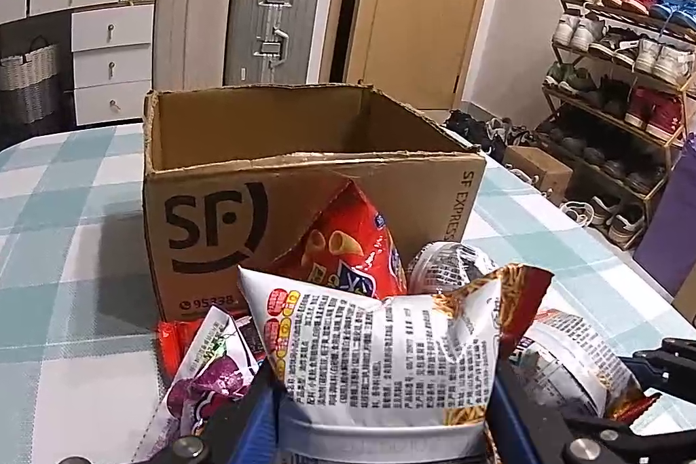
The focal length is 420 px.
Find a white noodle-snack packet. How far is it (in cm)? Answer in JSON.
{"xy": [390, 382], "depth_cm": 9.7}
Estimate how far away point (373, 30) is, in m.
2.406
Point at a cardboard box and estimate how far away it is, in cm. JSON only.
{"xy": [242, 168], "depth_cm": 24.1}
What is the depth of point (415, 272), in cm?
31.8
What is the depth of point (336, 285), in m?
0.253
